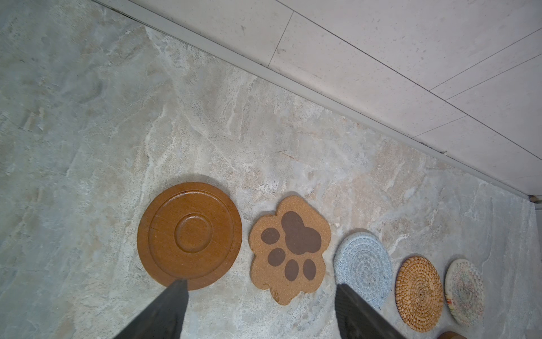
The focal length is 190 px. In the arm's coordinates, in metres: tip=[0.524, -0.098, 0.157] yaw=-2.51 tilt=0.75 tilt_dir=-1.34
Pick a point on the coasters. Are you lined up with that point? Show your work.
Coasters: at (189, 231)
Where the gripper would land if lowered straight down: (224, 248)
Offset right in the image ≈ -0.039 m
Offset up in the image ≈ 0.018 m
Image right, in the arm's axes = (cos(yaw), sin(yaw)) = (cos(-2.51), sin(-2.51)) = (-0.807, -0.590)
Image up, in the arm's axes = (-sin(yaw), cos(yaw)) = (0.590, -0.807)
Move = offset right · image right + offset up · image up = -0.039 · (-0.807, -0.590) + 0.018 · (0.590, -0.807) = (0.042, 0.008) m
New position = tip + move = (0.524, -0.098) + (0.042, 0.008) = (0.566, -0.090) m
Length of the move = √(0.042² + 0.008²) = 0.043 m
Lined up (within 0.02 m)? 0.043 ≥ 0.02, so no
